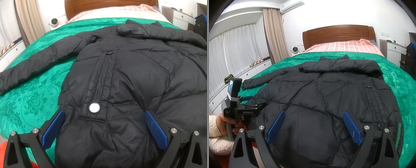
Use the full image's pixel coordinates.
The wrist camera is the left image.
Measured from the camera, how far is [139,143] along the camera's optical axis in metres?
0.08

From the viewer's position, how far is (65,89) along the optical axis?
0.13m

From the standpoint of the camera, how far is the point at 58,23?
64.64 inches

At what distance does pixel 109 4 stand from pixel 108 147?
194.6 centimetres

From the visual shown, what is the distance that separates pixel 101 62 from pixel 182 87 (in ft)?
0.43

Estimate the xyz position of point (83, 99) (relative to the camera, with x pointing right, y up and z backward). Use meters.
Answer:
(-0.025, -0.019, -0.116)

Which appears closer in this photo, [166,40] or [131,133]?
[131,133]

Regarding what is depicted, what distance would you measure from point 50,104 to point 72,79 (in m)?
0.06

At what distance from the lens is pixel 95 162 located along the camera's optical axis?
70 millimetres

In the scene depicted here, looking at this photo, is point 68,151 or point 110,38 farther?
point 110,38

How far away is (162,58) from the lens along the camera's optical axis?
0.460 ft

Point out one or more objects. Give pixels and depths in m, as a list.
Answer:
- green bedspread [26,101]: 0.155 m
- white snap button [94,108]: 0.107 m
- large black puffer jacket [128,77]: 0.122 m

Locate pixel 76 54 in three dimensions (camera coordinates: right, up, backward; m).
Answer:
(-0.075, 0.081, -0.245)

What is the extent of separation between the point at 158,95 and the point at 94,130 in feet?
0.28

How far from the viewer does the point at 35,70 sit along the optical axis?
21.4 centimetres

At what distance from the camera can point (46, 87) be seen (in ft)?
0.59

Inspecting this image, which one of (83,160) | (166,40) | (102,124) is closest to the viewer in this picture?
(83,160)

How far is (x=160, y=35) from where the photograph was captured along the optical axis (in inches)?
9.41
